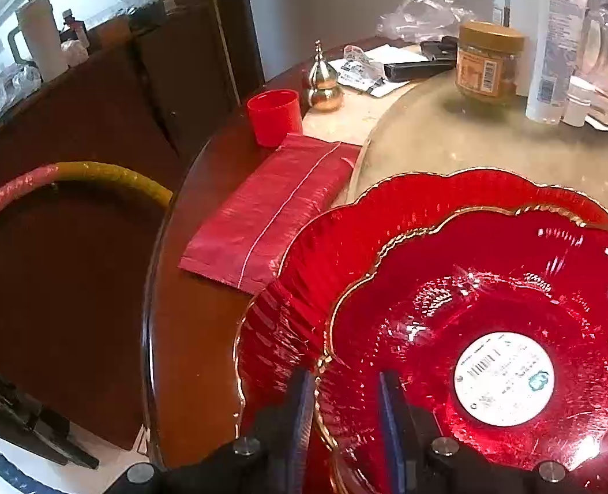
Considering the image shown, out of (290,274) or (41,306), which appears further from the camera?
(41,306)

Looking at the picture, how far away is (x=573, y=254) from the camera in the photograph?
0.136 metres

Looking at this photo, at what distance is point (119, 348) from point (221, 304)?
33.69 inches

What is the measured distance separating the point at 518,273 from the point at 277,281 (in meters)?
0.114

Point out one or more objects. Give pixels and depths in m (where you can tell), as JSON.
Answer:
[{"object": "folded red bag", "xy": [273, 213], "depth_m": 0.260}, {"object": "small red glass plate", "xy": [521, 288]}, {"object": "larger red plate", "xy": [405, 202], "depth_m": 0.161}, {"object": "red cup", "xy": [276, 118], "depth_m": 0.338}]

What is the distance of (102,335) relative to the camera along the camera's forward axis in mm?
848

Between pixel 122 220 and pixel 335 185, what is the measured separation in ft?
2.666

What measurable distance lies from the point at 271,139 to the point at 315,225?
0.754 ft

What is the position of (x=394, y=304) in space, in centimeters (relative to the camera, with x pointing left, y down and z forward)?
(-3.9, 2.5, 14.9)

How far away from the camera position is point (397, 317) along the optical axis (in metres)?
0.148

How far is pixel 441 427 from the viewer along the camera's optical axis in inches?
4.71

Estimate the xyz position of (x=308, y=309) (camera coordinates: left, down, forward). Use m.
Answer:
(-0.002, 0.024, 0.138)

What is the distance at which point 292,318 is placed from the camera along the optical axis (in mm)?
134

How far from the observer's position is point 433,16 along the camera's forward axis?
1.707ft

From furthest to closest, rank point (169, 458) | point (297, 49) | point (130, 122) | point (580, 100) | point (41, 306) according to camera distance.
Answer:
1. point (297, 49)
2. point (130, 122)
3. point (41, 306)
4. point (580, 100)
5. point (169, 458)

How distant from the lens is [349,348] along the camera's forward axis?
135 mm

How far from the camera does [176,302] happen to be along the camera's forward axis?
241mm

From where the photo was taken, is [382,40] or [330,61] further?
[382,40]
